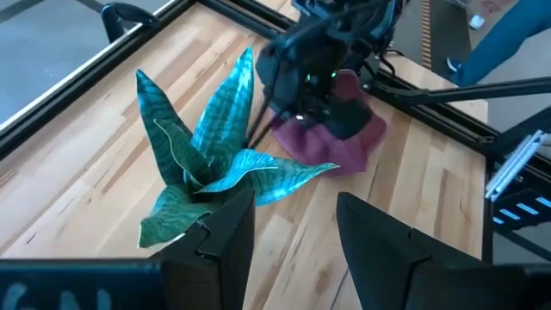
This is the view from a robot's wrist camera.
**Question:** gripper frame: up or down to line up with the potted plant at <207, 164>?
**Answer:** Move down.

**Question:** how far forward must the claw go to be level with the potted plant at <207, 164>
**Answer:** I'd say 18.1 cm.

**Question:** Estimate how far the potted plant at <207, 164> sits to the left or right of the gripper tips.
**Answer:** Estimate: 8.5 cm to the left.

